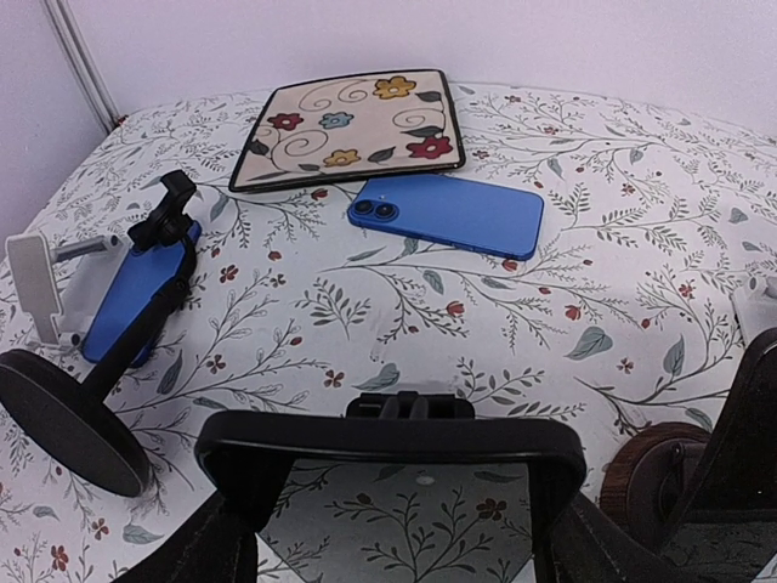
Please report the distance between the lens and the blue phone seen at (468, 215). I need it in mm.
304
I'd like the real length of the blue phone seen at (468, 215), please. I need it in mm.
145
